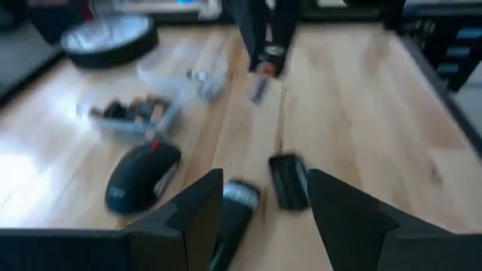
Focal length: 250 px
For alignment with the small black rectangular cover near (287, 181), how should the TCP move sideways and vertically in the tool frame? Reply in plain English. Shift 0.040 meters to the right and 0.084 meters down.
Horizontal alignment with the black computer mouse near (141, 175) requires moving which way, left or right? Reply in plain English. Should be left.
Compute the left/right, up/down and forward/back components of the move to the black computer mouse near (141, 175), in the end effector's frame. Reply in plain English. Using the gripper's own axes, the move from the fingertips to the black computer mouse near (141, 175) is 0.122 meters to the left, 0.075 meters down and 0.142 meters forward.
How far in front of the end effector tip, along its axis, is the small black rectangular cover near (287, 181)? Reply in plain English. The small black rectangular cover near (287, 181): 0.145 meters.
